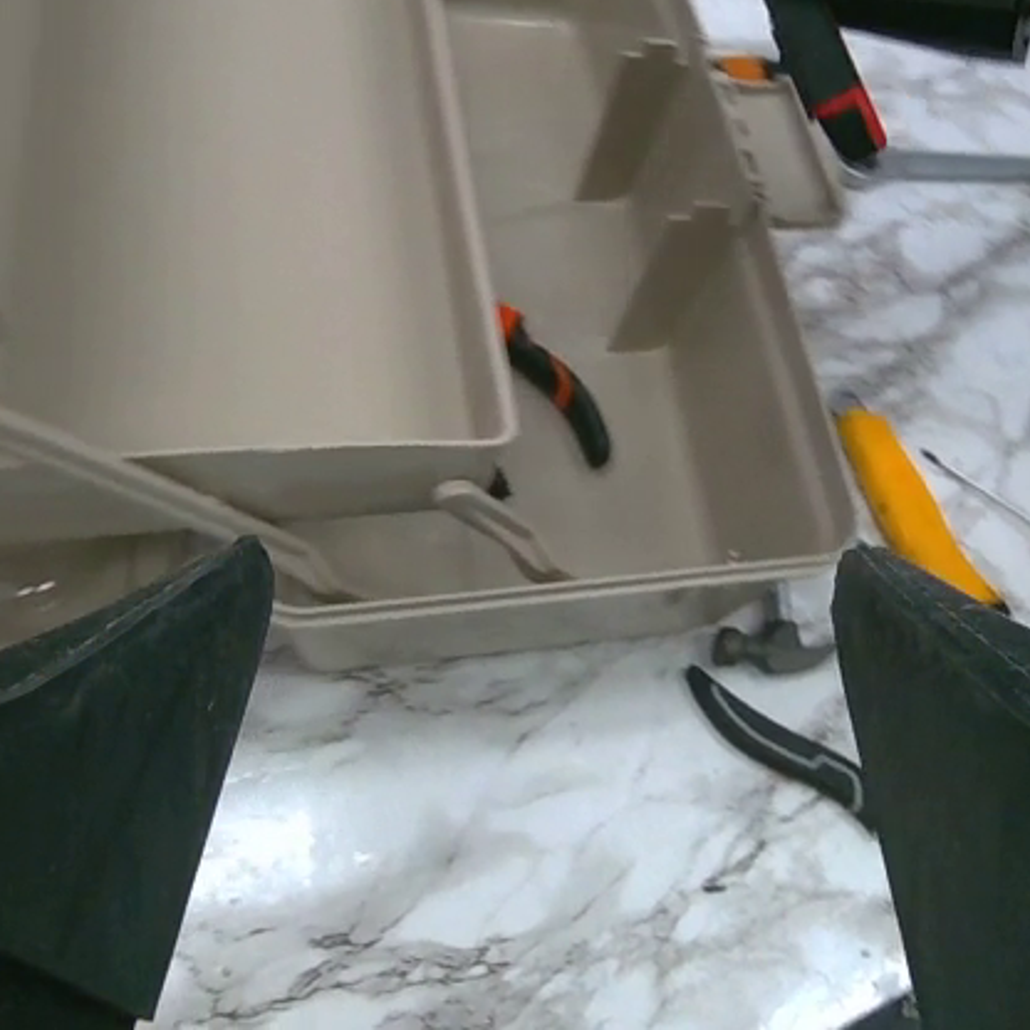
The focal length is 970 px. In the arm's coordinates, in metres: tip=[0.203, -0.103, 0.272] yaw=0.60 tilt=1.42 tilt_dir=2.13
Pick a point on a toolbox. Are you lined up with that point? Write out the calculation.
Toolbox: at (318, 102)
Where the gripper would land if it went straight down: (426, 841)
Offset right in the picture: about -0.068 m
Offset up in the picture: about 0.217 m
Picture right, in the arm's axes = (cos(yaw), sin(yaw)) = (cos(0.60), sin(0.60)) = (0.825, 0.565)
Picture up, in the arm's axes = (-sin(yaw), cos(yaw)) = (-0.565, 0.825)
Move = offset right * picture right + offset up * picture up = -0.068 * (0.825, 0.565) + 0.217 * (-0.565, 0.825) = (-0.179, 0.141) m
Target = tip + move = (0.203, -0.103) + (-0.179, 0.141) = (0.024, 0.038) m
Distance to move = sqrt((-0.179)^2 + 0.141^2) = 0.228 m
Lined up (within 0.02 m)? 0.228 >= 0.02, so no
